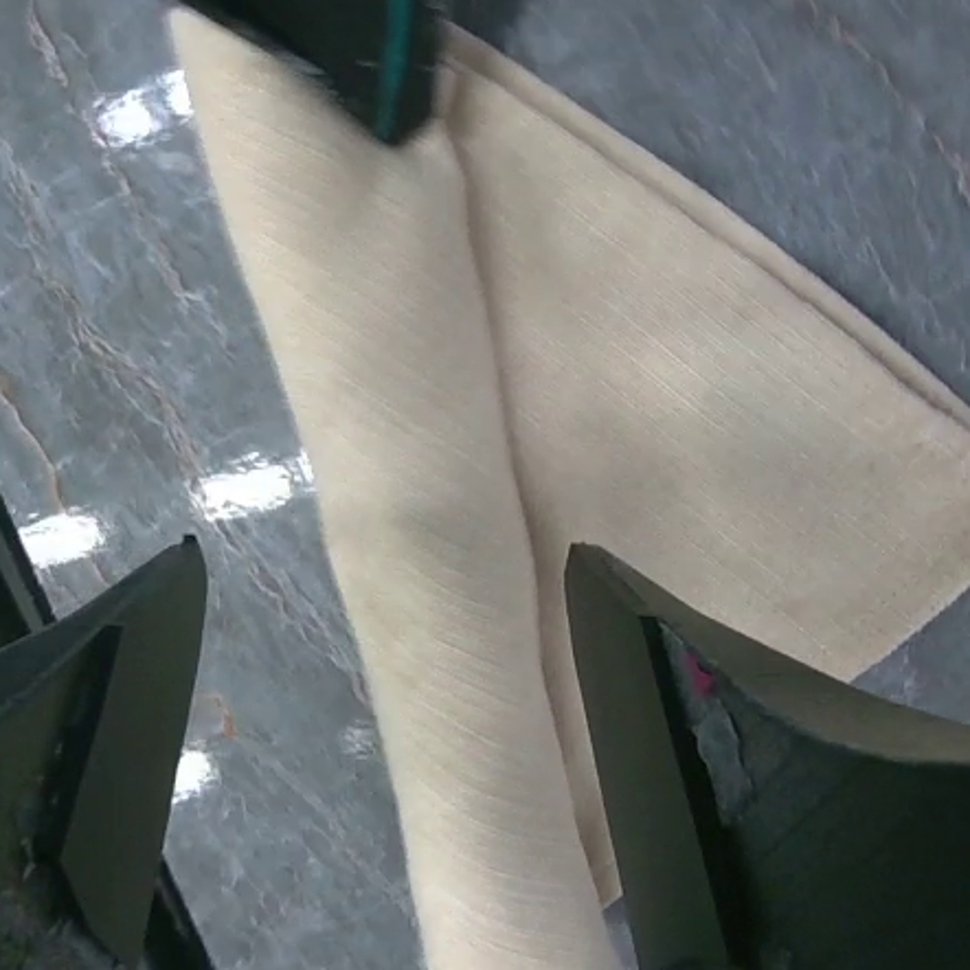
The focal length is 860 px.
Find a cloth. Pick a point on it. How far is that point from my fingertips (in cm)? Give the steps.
Where the fingertips would meet: at (384, 565), depth ≈ 14.9 cm
Cloth: at (543, 350), depth ≈ 19.7 cm
Forward = object depth − fingertip depth = 19.7 − 14.9 = 4.8 cm
Right of the fingertips ≈ 3.6 cm
Down from the fingertips ≈ -4.3 cm
Distance = √(forward² + right² + down²) = √(4.8² + 3.6² + (-4.3)²) = 7.4 cm
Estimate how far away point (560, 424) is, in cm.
20.1
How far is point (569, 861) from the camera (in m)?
0.207
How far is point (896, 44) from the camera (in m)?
0.165
